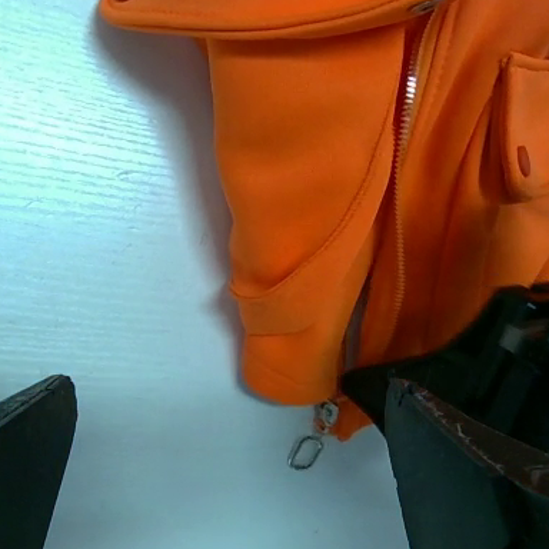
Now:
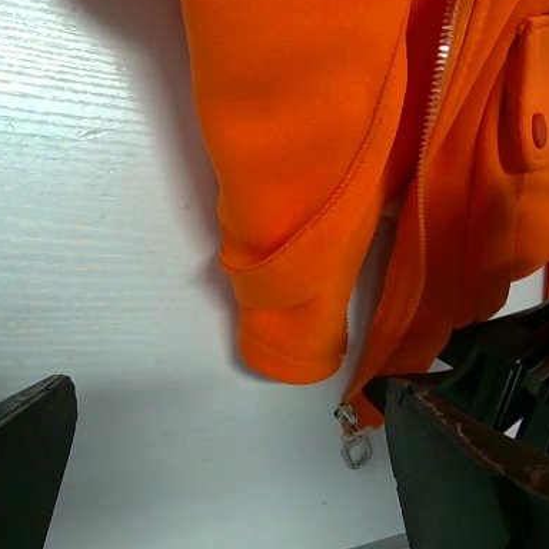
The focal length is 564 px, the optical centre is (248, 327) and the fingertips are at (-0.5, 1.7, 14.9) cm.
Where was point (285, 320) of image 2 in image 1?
[287, 345]
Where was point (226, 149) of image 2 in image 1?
[241, 191]
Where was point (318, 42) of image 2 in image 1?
[323, 103]
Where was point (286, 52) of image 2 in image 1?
[297, 110]
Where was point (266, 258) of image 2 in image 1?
[273, 287]
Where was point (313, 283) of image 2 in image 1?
[314, 311]
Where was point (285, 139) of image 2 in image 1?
[293, 184]
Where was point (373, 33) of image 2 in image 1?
[370, 99]
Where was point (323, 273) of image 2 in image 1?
[323, 303]
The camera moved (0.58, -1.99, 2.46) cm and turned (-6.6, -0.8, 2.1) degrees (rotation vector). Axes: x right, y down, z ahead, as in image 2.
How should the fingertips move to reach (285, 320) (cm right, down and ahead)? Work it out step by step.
Same point in image 1: (287, 345)
Lens distortion: small
With the camera's turn undone = (287, 345) rotated by (6.6, 0.8, -2.1) degrees = (295, 278)
Parallax in y = 278 - 320 = -42 px
Pixels from centre = 278 - 327 = -49 px
Depth = (focal length · move down - pixels from centre · move ahead) / parallax = (564 · (-1.99) - (-49) · 2.46) / (-42) = (-1122.36 - (-120.54)) / (-42) = -1001.82 / (-42) = 23.9 cm
Right of the camera = (x - centre x) · depth / focal length = (285 - 248) · 23.9 / 564 = 1.6 cm
Down from the camera = (y - centre y) · depth / focal length = (320 - 327) · 23.9 / 564 = -0.3 cm
Offset = (right, down, depth) - fingertips = (1.6, -0.3, 23.9) - (-0.5, 1.7, 14.9) = (2.1, -2.0, 9.0) cm
Between the fingers? no
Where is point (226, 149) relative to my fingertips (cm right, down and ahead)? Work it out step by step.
Same point in image 1: (241, 191)
Lens distortion: small
With the camera's turn undone = (241, 191) rotated by (6.6, 0.8, -2.1) degrees = (242, 120)
Parallax in y = 120 - 149 = -29 px
Pixels from centre = 120 - 327 = -207 px
Depth = (focal length · move down - pixels from centre · move ahead) / parallax = (564 · (-1.99) - (-207) · 2.46) / (-29) = (-1122.36 - (-509.22)) / (-29) = -613.14 / (-29) = 21.1 cm
Right of the camera = (x - centre x) · depth / focal length = (226 - 248) · 21.1 / 564 = -0.8 cm
Down from the camera = (y - centre y) · depth / focal length = (149 - 327) · 21.1 / 564 = -6.7 cm
Offset = (right, down, depth) - fingertips = (-0.8, -6.7, 21.1) - (-0.5, 1.7, 14.9) = (-0.3, -8.4, 6.2) cm
Between the fingers? no
